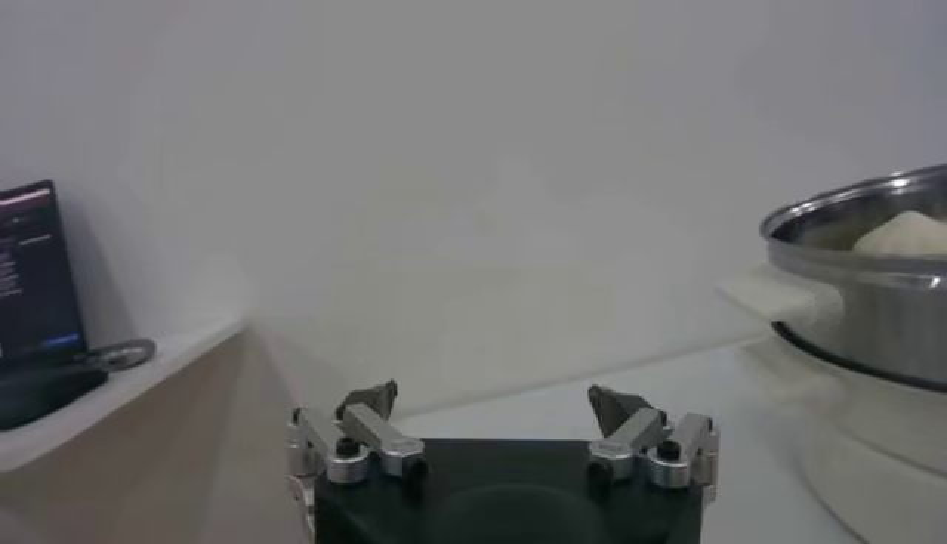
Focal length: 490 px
[request] Let me know the length of the white handle located at (780, 297).
[reply] Approximately 8.3 cm.
[request] For this image, determine the depth of the white handle located at (780, 297).
[reply] Approximately 31.1 cm.
